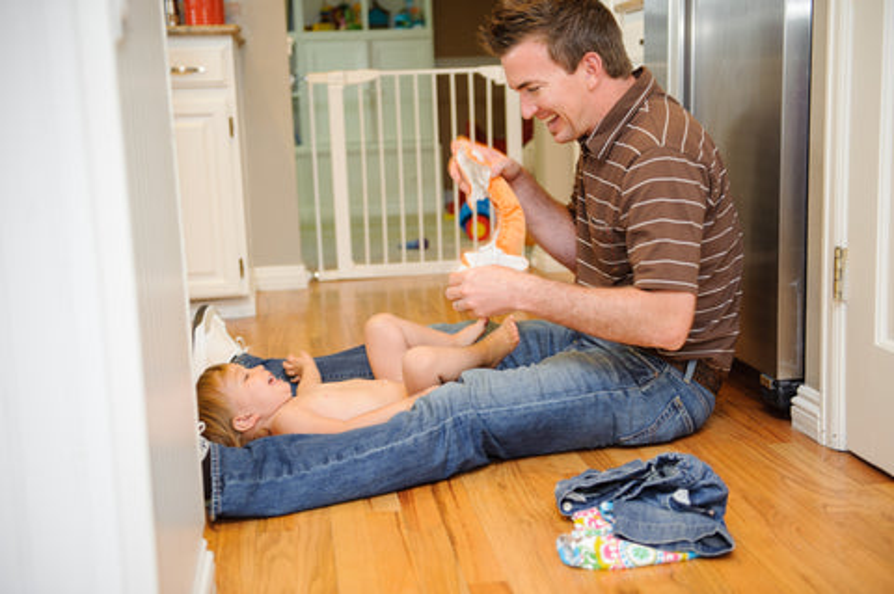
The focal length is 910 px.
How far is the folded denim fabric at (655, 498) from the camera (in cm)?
134.6
